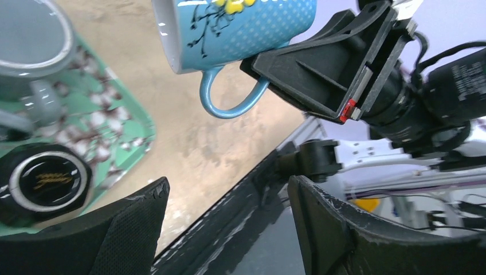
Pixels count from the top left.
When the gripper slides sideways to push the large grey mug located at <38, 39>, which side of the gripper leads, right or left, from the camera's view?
left
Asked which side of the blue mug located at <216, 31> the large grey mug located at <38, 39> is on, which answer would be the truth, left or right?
left
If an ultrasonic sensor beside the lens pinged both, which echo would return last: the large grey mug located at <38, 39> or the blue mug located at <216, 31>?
the large grey mug
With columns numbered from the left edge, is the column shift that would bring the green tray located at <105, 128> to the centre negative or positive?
positive
